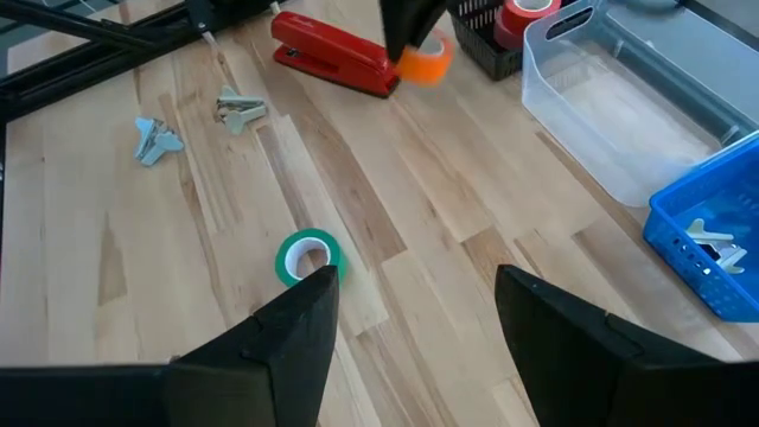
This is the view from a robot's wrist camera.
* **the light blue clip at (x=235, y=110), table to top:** 1.0 inches
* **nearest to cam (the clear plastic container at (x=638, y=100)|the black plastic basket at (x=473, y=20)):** the clear plastic container
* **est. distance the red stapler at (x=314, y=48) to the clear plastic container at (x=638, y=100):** 14.6 inches
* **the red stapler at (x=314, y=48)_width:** 2.4 inches
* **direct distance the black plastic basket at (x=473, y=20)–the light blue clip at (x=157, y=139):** 16.2 inches
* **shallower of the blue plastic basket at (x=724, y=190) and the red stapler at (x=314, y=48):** the blue plastic basket
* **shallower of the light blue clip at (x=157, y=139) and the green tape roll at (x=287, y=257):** the green tape roll
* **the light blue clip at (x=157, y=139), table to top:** 1.2 inches
